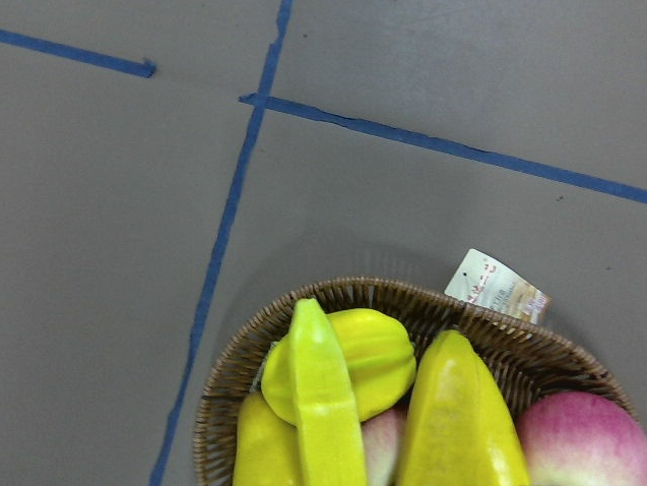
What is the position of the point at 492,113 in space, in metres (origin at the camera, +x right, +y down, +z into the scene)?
(0.130, -0.100, 0.360)

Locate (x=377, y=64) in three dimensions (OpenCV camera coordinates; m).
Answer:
(0.042, -0.138, 0.364)

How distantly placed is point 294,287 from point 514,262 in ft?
0.558

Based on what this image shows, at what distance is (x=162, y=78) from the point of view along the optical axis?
14.59 inches

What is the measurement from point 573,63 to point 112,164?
367mm

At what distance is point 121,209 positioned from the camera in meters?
0.371

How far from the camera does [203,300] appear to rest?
1.207ft

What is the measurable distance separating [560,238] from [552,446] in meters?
0.153

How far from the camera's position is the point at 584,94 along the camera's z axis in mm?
358

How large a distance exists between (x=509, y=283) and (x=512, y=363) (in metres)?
0.059

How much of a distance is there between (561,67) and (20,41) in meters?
0.427

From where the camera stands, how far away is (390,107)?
1.192 feet

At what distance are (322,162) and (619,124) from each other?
0.228 m

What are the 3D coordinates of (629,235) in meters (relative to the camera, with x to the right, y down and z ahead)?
(0.232, -0.006, 0.355)

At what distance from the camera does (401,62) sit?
363 millimetres

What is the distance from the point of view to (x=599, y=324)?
35.5 centimetres

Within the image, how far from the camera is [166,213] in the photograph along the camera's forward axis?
1.213ft

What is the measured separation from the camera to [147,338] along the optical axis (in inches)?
14.55
